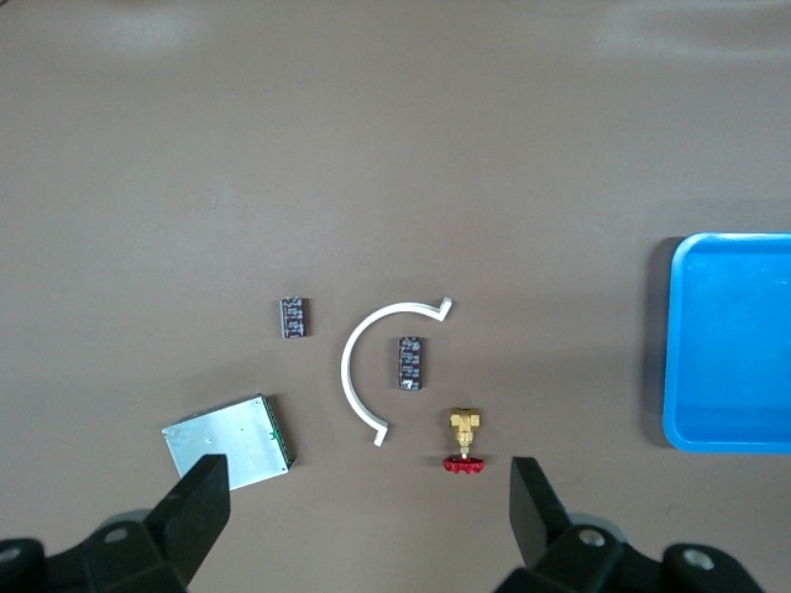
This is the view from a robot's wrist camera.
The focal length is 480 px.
The sideways correction needed to align the end effector with the capacitors is 11.7 cm left.
The remaining forward travel before the fingers are even with the capacitors is 41.2 cm.
Viewed through the wrist-mounted camera, the capacitors are displaced vertically from the gripper's boresight by 0.5 cm up.
